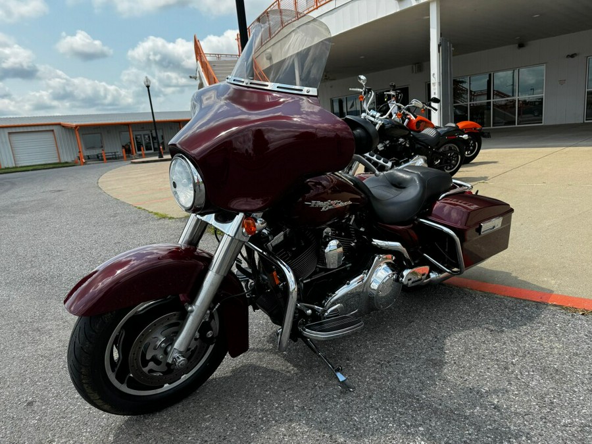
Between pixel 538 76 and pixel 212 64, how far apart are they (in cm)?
1570

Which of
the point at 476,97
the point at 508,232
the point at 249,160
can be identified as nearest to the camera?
the point at 249,160

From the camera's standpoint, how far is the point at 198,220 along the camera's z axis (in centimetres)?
229

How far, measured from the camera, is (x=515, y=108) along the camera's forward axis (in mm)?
19203

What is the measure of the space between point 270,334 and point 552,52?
2024 cm

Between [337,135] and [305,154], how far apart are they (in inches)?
8.0

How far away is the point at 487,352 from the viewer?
2.52 metres

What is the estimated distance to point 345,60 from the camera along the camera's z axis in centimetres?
1983

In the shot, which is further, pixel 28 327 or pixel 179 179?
pixel 28 327

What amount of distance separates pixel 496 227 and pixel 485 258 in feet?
0.85

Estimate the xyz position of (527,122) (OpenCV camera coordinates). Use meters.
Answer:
(10.93, -4.68, 19.00)

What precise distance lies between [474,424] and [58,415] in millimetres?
2201

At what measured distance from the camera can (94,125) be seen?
3419 cm

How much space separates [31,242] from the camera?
6.18 m

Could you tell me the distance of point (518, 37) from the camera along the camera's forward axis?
55.8 ft

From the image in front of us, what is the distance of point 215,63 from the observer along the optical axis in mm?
21531

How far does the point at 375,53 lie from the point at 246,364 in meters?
18.7

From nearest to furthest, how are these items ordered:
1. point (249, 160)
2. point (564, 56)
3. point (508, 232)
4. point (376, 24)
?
point (249, 160) → point (508, 232) → point (376, 24) → point (564, 56)

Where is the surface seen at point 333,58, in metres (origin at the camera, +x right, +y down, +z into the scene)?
(1.82, -7.84, 19.36)

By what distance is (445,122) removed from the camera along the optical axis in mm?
11062

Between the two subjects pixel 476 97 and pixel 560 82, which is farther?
pixel 476 97

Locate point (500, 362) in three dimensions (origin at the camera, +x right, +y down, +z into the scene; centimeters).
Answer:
(123, 84, 241)

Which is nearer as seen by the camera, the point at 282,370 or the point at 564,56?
the point at 282,370
